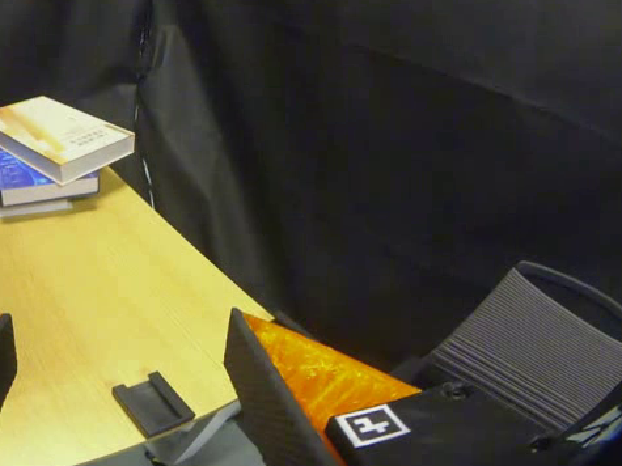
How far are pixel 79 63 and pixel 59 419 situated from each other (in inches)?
33.16

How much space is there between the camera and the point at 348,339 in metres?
0.966

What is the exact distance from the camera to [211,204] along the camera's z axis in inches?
37.76

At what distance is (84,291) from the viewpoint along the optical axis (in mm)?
475

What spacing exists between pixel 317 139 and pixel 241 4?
13.03 inches

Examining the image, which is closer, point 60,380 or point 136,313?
point 60,380

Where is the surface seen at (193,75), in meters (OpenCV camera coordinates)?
(-0.250, -0.401, 0.848)

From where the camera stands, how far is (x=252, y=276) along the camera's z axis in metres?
1.013

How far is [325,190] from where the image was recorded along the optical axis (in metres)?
0.818

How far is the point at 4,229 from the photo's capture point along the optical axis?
18.92 inches

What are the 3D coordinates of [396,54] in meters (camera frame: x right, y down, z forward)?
(0.163, -0.304, 0.621)

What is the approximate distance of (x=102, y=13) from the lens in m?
0.727

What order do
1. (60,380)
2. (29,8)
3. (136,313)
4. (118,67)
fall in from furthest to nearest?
(118,67), (29,8), (136,313), (60,380)

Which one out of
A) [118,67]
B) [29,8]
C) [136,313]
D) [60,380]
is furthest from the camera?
[118,67]

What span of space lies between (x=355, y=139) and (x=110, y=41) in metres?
0.607

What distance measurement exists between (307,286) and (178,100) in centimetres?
56.7

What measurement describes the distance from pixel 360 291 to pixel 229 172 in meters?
0.424

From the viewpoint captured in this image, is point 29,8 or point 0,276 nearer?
point 0,276

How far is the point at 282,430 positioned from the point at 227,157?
86.6cm

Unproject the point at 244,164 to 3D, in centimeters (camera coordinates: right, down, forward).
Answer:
(-14.4, -16.8, 88.7)

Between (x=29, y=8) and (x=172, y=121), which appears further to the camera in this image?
(x=172, y=121)

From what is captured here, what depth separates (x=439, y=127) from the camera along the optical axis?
65.6 centimetres

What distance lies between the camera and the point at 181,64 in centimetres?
84.3
